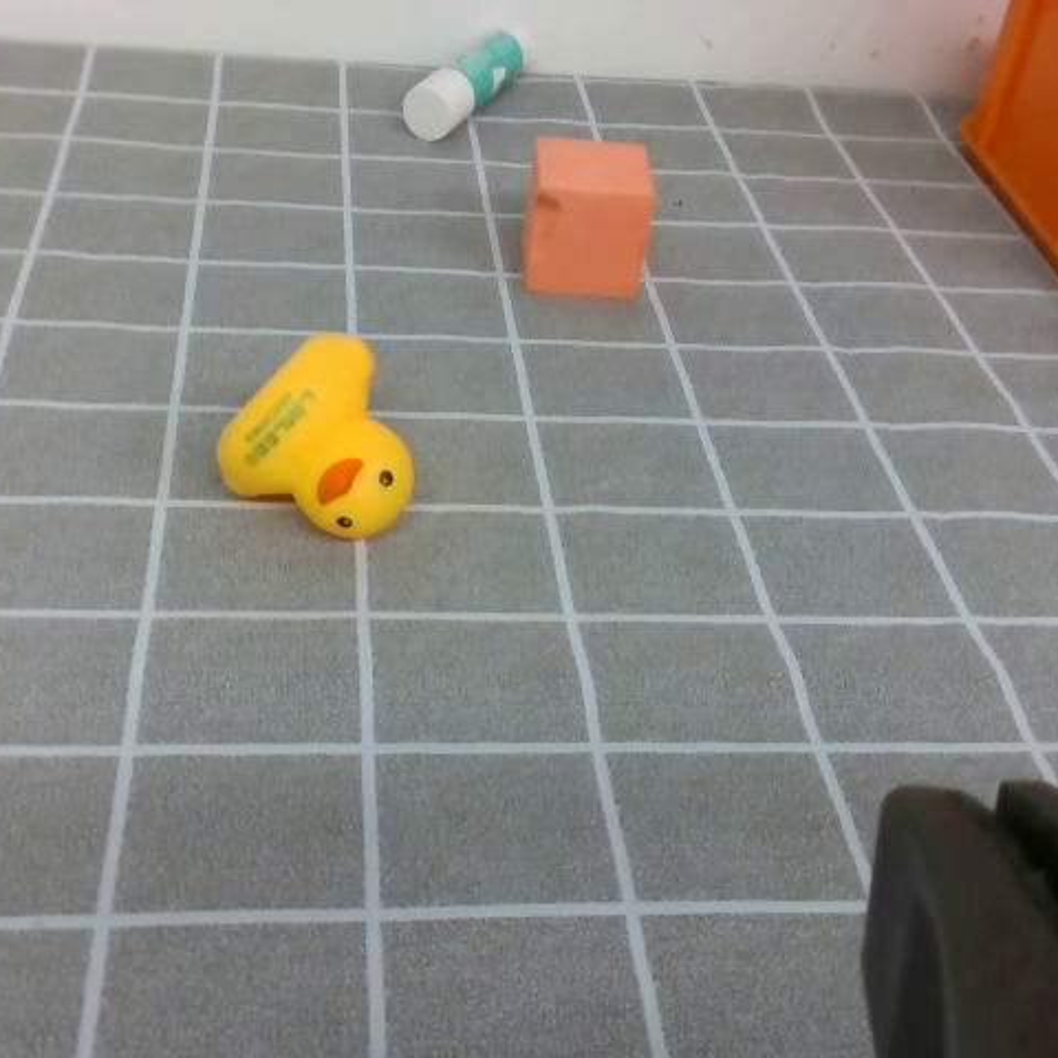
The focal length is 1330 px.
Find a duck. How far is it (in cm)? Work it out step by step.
Location: (303, 441)
Edges: (265, 386), (401, 512)
Size in pixels = √((401 − 265)² + (512 − 386)²) = 185 px
Actual size ≈ 4.4 cm
Distance from the camera = focal length × actual size ÷ size in pixels = 1330 × 4.4 ÷ 185 = 31.6 cm
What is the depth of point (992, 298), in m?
0.453
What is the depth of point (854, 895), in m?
0.263
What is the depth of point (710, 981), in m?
0.246
